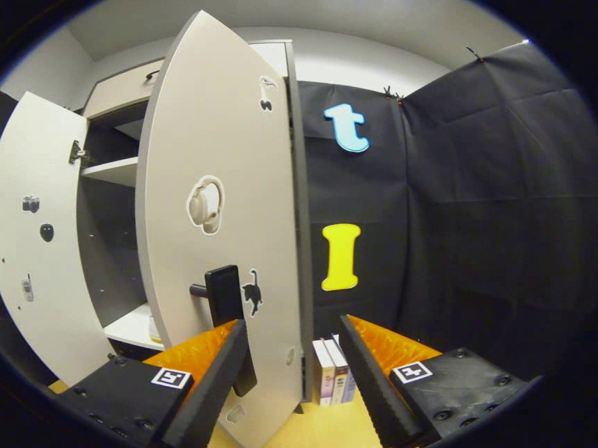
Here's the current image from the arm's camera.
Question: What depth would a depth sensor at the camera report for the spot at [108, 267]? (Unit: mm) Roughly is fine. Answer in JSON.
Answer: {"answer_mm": 429}

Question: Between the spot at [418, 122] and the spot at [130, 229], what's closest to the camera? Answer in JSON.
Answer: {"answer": "spot at [130, 229]"}

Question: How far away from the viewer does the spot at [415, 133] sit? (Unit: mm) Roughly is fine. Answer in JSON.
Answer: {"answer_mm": 974}

